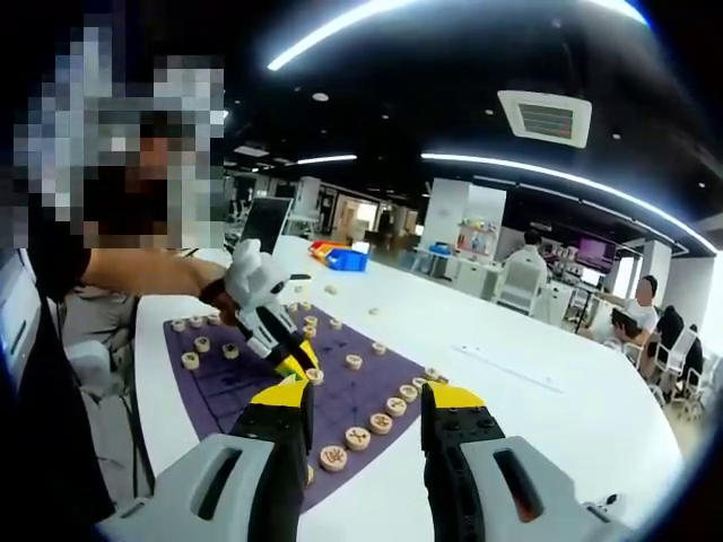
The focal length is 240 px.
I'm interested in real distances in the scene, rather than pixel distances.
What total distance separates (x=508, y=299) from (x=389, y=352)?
2486 mm

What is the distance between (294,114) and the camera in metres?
3.214

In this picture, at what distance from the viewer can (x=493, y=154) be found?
3068 millimetres

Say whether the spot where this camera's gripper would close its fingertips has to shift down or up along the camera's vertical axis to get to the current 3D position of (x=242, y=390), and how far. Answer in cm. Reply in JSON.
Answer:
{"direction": "down", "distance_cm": 9.6}

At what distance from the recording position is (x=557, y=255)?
13.634 feet

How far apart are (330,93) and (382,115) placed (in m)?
0.849

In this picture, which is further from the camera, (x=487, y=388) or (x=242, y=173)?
(x=242, y=173)

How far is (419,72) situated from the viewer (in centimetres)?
170.6

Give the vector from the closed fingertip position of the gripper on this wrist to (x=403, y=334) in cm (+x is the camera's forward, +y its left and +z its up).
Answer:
(40.2, -7.4, -8.6)

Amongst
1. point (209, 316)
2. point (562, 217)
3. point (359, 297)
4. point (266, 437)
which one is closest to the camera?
point (266, 437)

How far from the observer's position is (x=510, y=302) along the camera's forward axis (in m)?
2.344

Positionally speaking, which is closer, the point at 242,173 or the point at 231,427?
the point at 231,427

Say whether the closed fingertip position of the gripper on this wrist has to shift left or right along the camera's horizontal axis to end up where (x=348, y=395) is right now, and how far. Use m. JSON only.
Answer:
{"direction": "left", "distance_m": 0.036}

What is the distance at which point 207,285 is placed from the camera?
0.290 metres

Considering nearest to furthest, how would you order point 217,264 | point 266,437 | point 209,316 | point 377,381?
point 266,437
point 217,264
point 377,381
point 209,316

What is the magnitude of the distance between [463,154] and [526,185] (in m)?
1.838

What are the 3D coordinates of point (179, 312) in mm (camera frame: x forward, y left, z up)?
(371, 382, -79)

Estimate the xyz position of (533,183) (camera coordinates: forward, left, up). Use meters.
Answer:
(3.807, -3.482, 1.875)

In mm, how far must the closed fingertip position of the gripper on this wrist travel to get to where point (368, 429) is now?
174

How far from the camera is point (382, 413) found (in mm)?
272

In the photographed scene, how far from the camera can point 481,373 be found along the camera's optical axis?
0.405m

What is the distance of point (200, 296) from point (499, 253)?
5.572 meters

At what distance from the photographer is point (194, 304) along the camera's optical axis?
0.426 metres

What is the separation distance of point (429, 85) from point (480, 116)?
0.761 meters

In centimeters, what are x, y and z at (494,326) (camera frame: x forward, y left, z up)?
(68.5, -41.7, -17.5)

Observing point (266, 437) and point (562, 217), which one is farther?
point (562, 217)

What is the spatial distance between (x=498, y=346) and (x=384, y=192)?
5.085 metres
